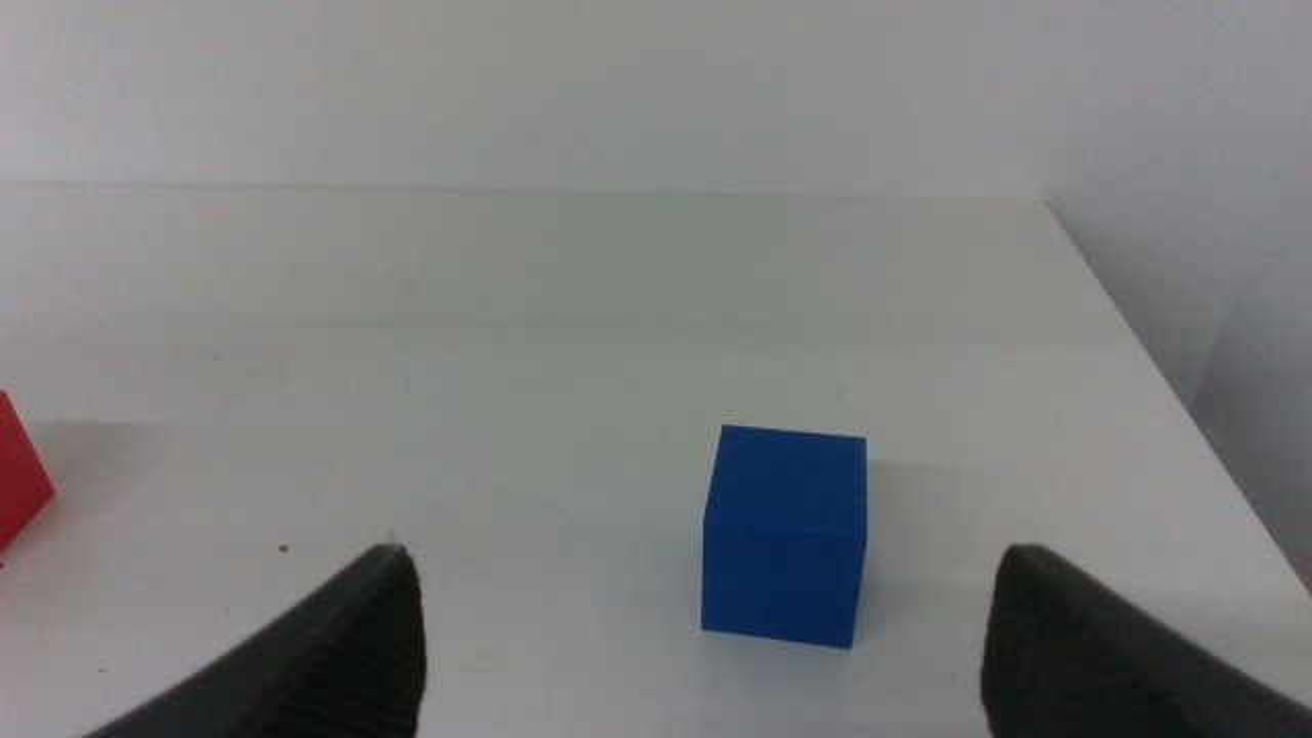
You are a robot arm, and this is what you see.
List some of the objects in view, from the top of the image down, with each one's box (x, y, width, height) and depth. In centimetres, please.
1. red cube: [0, 392, 55, 159]; 35.2 cm
2. blue cube: [701, 426, 166, 222]; 28.1 cm

